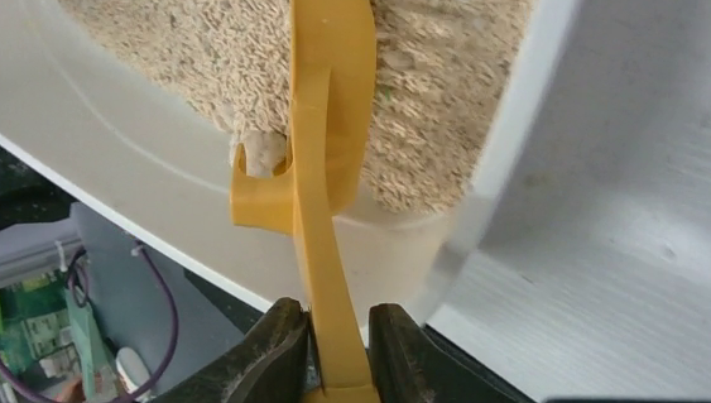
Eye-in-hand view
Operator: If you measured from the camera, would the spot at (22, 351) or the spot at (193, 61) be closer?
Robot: The nearer one is the spot at (193, 61).
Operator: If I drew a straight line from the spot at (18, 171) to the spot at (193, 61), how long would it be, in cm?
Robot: It's about 24.0cm.
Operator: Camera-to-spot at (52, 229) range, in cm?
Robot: 81.6cm.
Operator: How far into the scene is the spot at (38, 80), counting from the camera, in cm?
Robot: Depth: 32.9cm.
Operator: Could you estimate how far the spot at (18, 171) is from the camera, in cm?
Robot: 44.4cm from the camera.
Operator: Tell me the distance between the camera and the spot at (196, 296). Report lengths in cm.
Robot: Maybe 52.0cm.
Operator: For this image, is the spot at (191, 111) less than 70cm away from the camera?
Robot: yes
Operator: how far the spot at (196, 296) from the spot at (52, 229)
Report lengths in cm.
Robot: About 42.7cm, straight-line.
